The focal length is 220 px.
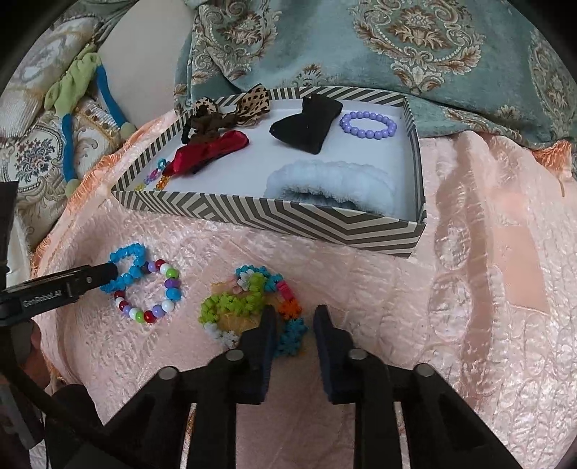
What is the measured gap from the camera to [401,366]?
9.6 centimetres

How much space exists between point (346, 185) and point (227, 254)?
0.096m

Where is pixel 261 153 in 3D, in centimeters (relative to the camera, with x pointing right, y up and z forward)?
(-3.2, 11.1, 22.2)

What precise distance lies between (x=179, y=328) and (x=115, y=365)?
71mm

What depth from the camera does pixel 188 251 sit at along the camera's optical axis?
0.167 metres

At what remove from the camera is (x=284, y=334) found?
0.380 ft

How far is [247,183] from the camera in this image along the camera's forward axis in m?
0.198

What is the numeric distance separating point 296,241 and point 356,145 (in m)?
0.131

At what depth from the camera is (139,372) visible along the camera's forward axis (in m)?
0.112

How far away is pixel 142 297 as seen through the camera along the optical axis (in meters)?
0.150

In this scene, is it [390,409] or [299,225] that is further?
[299,225]

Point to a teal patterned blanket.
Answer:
(396, 46)

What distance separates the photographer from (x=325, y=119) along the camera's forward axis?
19.6 cm

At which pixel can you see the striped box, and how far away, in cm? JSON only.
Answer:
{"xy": [273, 216], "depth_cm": 14.2}

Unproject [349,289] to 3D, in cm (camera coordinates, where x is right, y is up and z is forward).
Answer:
(3.5, -2.0, 12.8)

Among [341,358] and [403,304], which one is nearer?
[341,358]

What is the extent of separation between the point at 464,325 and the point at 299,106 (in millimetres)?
319

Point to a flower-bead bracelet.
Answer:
(252, 299)

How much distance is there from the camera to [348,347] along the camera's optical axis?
84mm

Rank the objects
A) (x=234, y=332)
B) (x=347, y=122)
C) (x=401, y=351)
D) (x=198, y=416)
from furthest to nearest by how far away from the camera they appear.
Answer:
1. (x=347, y=122)
2. (x=234, y=332)
3. (x=401, y=351)
4. (x=198, y=416)
